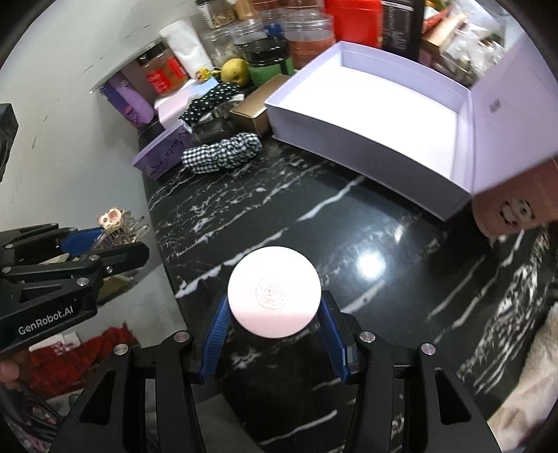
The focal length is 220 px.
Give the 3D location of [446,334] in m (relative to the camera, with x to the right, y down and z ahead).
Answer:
(0.165, 0.093, 0.141)

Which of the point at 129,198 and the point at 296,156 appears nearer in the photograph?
the point at 296,156

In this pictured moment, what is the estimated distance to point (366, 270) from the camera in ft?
0.591

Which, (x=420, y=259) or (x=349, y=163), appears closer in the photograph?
(x=420, y=259)

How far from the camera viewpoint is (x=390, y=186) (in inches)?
7.65

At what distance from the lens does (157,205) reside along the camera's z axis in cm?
25.9

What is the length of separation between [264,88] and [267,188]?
0.147 metres

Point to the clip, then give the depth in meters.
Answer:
(115,223), 0.125 meters

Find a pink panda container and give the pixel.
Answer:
(516, 209)

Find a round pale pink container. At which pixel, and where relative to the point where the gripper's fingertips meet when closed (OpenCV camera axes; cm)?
[274,291], offset (-0.1, -0.9, -2.2)

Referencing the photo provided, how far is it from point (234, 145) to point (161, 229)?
0.448 ft

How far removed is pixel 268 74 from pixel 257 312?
0.316 m

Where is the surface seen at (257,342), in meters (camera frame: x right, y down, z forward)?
(-0.016, 0.096, 0.181)

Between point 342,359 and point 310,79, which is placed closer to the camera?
point 342,359

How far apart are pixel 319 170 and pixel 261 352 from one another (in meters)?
0.193

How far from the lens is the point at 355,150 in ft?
0.598

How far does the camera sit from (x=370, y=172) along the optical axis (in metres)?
0.196

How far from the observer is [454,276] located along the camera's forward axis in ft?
0.511

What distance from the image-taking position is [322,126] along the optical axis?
0.180 metres

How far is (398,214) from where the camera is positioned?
188 mm
